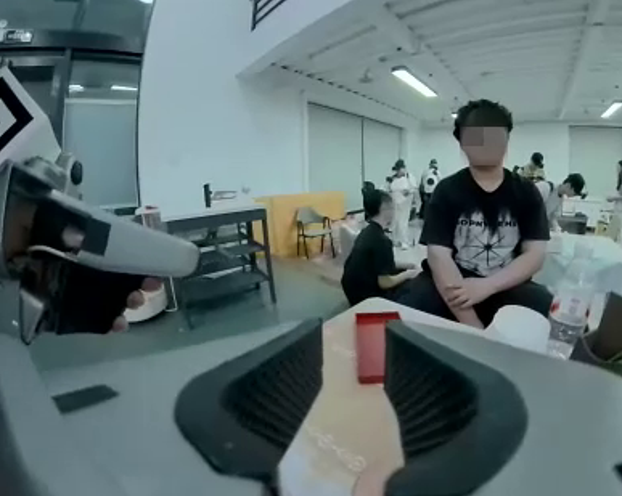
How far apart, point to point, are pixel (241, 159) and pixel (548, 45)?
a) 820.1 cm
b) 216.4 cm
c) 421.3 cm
c
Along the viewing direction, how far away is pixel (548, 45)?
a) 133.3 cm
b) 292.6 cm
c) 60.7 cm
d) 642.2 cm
a
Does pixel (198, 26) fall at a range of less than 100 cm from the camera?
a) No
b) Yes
a
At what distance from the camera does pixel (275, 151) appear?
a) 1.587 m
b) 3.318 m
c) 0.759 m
b
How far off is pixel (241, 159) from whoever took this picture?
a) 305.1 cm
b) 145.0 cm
a
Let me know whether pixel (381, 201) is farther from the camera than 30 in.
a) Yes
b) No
a
